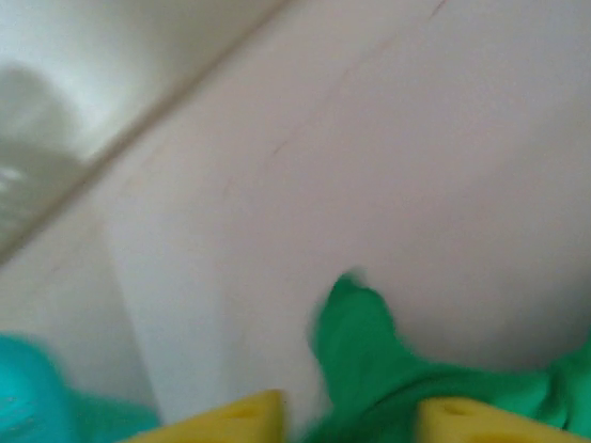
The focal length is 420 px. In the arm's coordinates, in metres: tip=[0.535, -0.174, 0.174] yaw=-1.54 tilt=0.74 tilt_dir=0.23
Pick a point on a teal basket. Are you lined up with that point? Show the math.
Teal basket: at (53, 424)
Where the gripper would land if lowered straight down: (398, 388)
Error right in the image ≈ -0.108 m
Error up in the image ≈ -0.008 m
Image right, in the arm's axes = (cos(yaw), sin(yaw)) = (cos(-1.54), sin(-1.54)) = (0.031, -1.000)
Image up, in the arm's axes = (-sin(yaw), cos(yaw)) = (1.000, 0.031)
Move = error right × image right + error up × image up = -0.108 × (0.031, -1.000) + (-0.008) × (1.000, 0.031) = (-0.011, 0.108) m
New position = tip + move = (0.535, -0.174) + (-0.011, 0.108) = (0.524, -0.066) m
Distance to move = √((-0.011)² + 0.108²) = 0.109 m
Lined up (within 0.02 m)? 0.109 ≥ 0.02, so no
